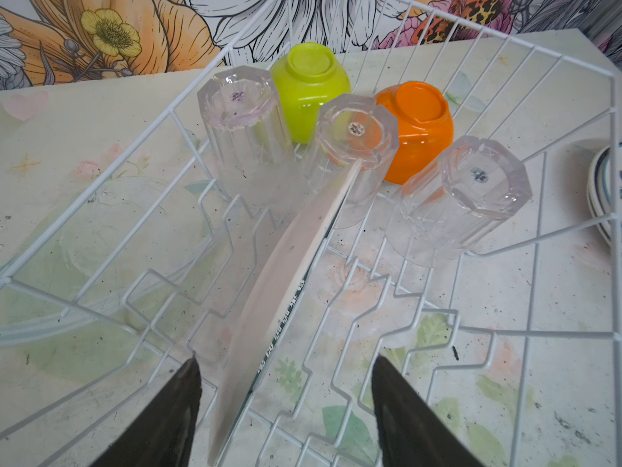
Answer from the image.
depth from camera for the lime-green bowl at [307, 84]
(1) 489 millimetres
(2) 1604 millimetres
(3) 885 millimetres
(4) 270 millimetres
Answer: 4
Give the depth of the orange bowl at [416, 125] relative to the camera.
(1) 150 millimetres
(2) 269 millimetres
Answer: 2
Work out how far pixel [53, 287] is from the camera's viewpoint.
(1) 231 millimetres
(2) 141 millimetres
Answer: 1
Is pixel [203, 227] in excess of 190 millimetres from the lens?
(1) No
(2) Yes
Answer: 2
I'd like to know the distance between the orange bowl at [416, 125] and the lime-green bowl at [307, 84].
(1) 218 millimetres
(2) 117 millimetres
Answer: 2
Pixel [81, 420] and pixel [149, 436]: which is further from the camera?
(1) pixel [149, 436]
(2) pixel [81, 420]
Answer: 2
